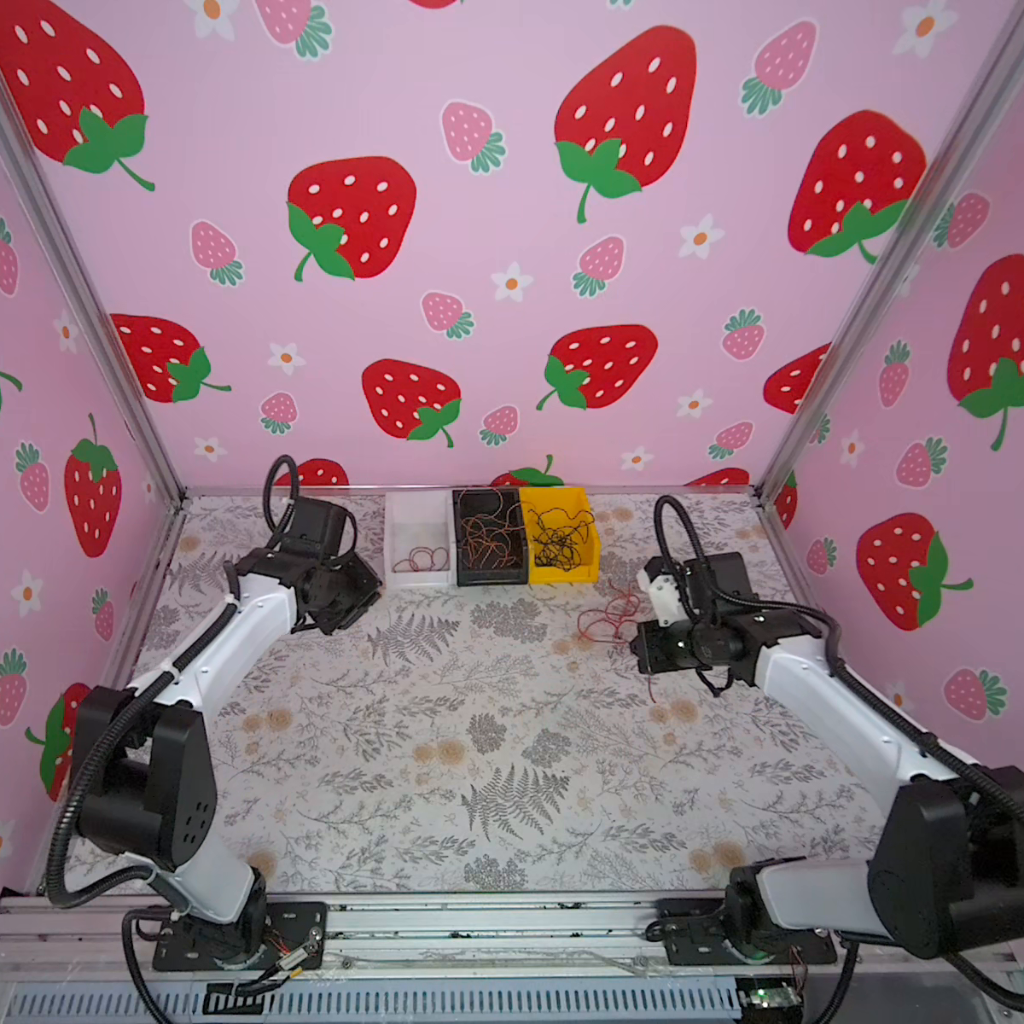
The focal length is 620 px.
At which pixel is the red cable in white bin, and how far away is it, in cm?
(417, 558), 111.1 cm
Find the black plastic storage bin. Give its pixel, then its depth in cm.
(488, 526), 113.7 cm
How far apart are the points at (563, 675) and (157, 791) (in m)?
0.670
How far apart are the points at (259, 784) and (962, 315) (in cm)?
113.0
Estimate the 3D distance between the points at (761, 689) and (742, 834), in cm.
34.5
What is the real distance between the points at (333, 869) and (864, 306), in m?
1.124
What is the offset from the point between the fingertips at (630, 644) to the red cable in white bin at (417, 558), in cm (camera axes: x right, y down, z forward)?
-31.0, -12.0, 22.5
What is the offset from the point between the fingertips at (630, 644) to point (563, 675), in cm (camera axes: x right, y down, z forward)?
-7.5, 6.3, 9.7
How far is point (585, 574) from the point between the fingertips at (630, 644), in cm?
20.2
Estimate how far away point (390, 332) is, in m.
1.015
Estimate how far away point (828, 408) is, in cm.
108.4
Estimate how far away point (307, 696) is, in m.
0.962
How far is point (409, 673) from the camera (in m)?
0.982
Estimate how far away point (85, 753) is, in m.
0.454
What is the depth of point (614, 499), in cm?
122.7
